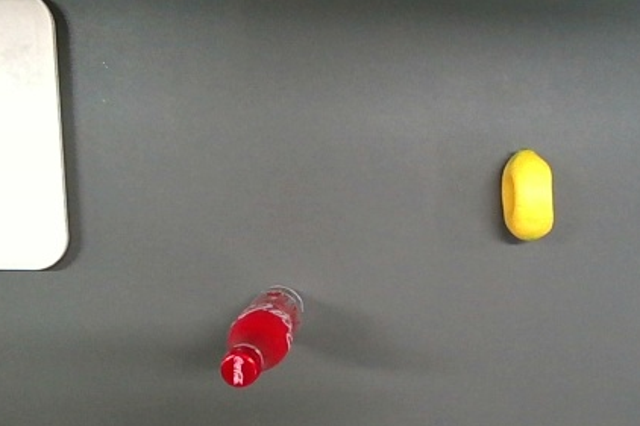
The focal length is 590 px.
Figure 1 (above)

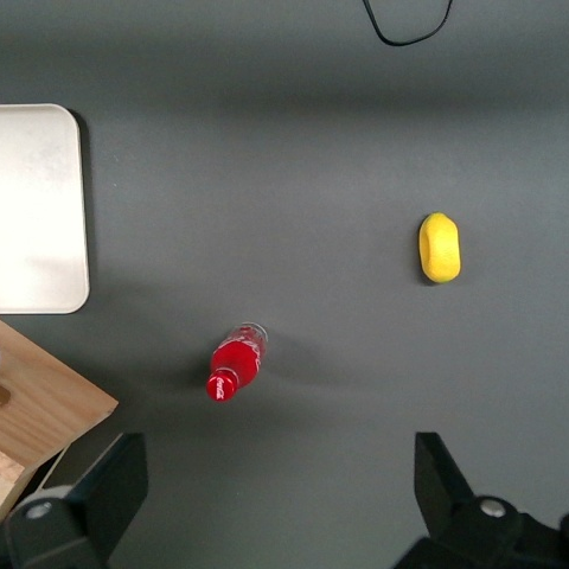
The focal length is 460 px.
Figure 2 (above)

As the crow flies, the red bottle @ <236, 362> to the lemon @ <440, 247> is 272 mm.
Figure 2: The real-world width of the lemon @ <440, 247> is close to 48 mm.
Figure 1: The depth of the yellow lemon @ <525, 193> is 538 mm.
